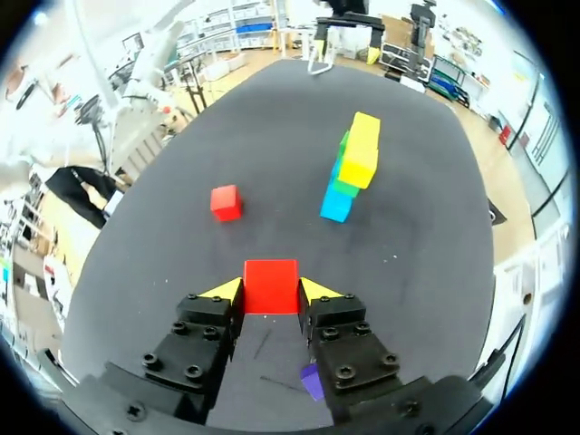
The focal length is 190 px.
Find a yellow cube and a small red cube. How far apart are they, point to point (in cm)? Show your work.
Yellow cube: at (359, 165), depth ≈ 15.5 cm
Small red cube: at (227, 199), depth ≈ 21.4 cm
Gap across the image ≈ 13.3 cm
Depth gap = 21.4 − 15.5 = 5.9 cm
Total distance = √(gap across the image² + depth gap²) = √(13.3² + 5.9²) = 14.5 cm
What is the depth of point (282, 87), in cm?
41.4
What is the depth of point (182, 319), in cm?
6.5
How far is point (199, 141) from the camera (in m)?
0.33
